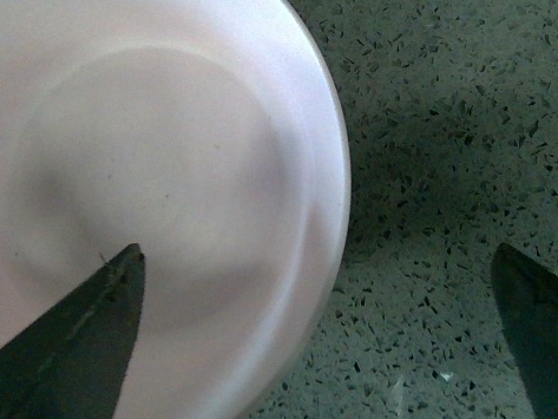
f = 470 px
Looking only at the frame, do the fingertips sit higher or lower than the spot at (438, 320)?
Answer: higher
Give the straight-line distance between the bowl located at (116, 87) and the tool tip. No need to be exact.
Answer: approx 0.08 meters
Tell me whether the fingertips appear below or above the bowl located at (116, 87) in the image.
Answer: below
